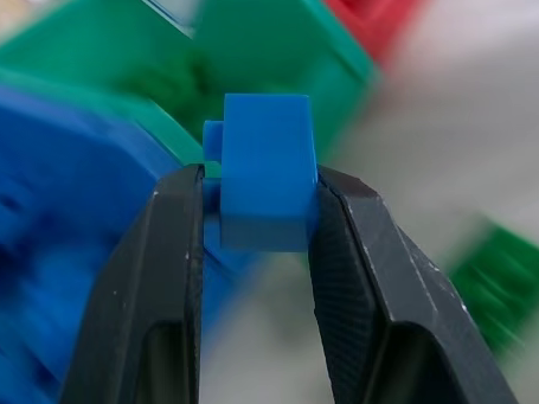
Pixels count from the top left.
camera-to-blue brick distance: 91 mm.
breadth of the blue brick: 18 mm.
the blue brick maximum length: 33 mm.
